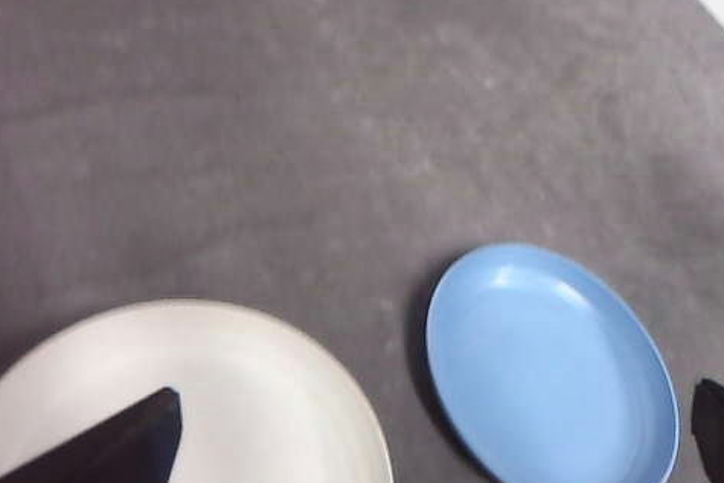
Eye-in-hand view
I want to touch the white plate at (229,457). How should I move, in my own frame?
Answer:
Left by 113 mm, then down by 168 mm, then forward by 200 mm.
If we only count the gripper's forward direction, how far is the blue plate at (551,377) from the fingertips?
Answer:
About 324 mm.
By how much, and which way, is the blue plate at (551,377) off to the side of the gripper?
Answer:
Right by 79 mm.
